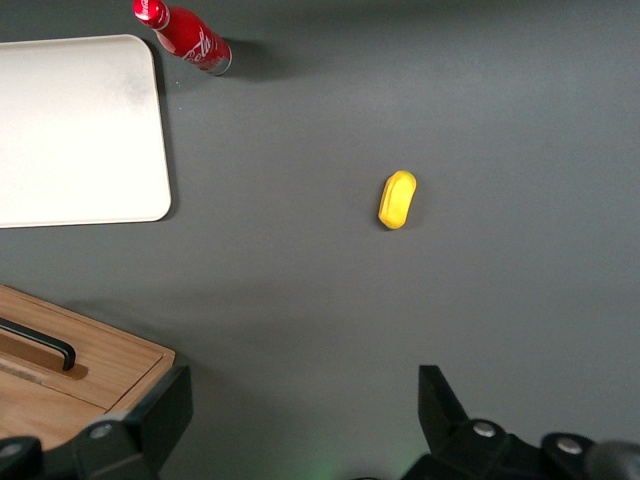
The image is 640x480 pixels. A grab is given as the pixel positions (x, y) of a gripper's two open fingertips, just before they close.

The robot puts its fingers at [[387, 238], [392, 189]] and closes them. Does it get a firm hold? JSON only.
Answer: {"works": false, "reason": "finger_hits_object"}

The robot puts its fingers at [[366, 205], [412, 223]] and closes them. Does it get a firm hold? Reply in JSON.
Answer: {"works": true}

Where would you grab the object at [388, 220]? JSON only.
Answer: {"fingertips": [[374, 192], [413, 204]]}

